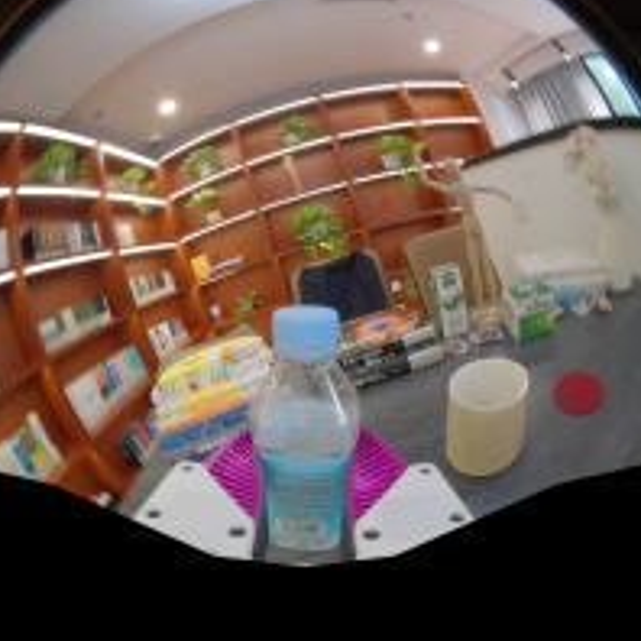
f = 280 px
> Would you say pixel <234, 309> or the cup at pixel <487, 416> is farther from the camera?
pixel <234, 309>
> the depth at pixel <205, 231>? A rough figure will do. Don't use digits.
two hundred twenty-nine centimetres
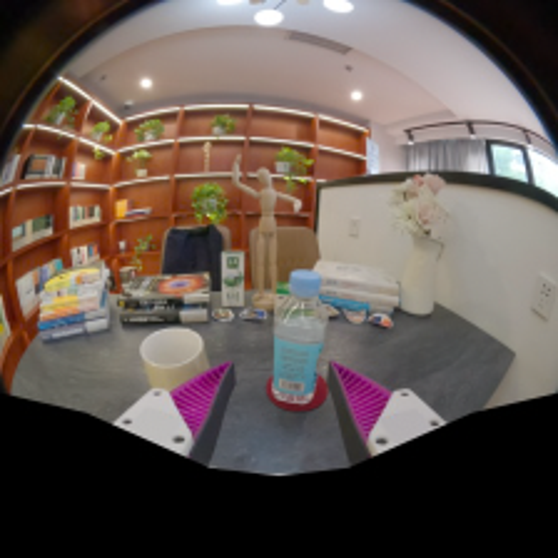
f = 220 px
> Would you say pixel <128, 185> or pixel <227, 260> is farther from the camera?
pixel <128, 185>
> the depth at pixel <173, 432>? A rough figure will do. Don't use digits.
six centimetres
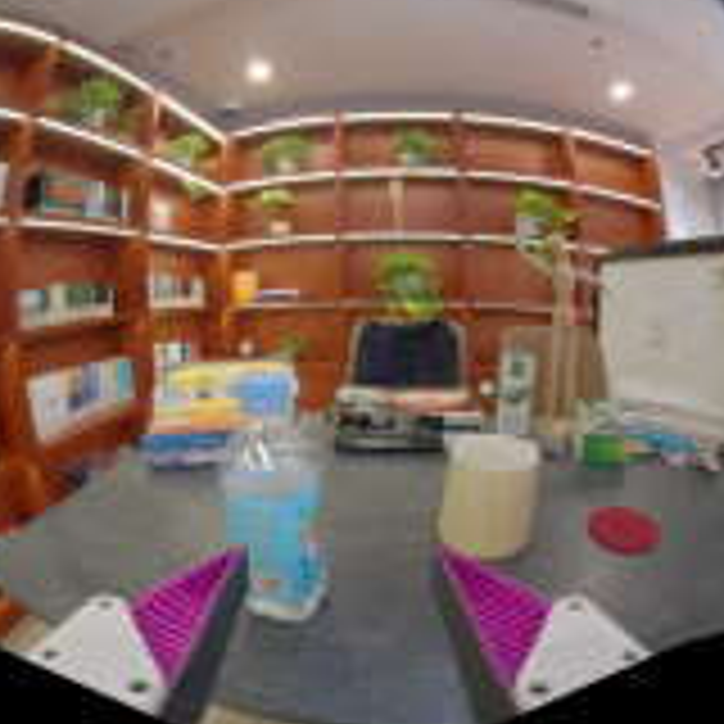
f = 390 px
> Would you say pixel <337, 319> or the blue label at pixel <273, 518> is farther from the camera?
pixel <337, 319>
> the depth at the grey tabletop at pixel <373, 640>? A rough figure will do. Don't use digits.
twenty-one centimetres
